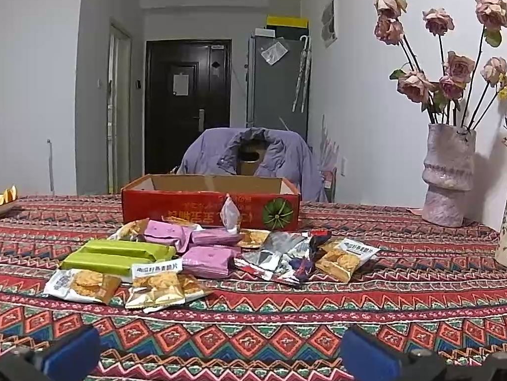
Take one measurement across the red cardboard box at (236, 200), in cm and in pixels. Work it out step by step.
Actual size ≈ 32.5 cm
Opposite edges: (121, 195), (299, 204)
Size in pixels = √((299 − 121)² + (204 − 195)²) = 178 px
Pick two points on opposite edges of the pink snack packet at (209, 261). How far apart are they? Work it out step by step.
Actual size ≈ 6.0 cm
Opposite edges: (182, 261), (229, 262)
Size in pixels = √((229 − 182)² + (262 − 261)²) = 47 px
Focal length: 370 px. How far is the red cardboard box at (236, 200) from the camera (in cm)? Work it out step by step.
Depth = focal length × actual size / size in pixels = 370 × 32.5 / 178 = 67.6 cm
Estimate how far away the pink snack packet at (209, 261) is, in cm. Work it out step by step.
Depth = focal length × actual size / size in pixels = 370 × 6.0 / 47 = 47.2 cm
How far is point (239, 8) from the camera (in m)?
4.31
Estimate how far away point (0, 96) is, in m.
2.72
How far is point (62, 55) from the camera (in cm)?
262.4
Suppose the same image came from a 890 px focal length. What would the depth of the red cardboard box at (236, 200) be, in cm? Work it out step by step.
Depth = focal length × actual size / size in pixels = 890 × 32.5 / 178 = 162.5 cm
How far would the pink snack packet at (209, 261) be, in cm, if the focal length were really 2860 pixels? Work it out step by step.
Depth = focal length × actual size / size in pixels = 2860 × 6.0 / 47 = 365.1 cm
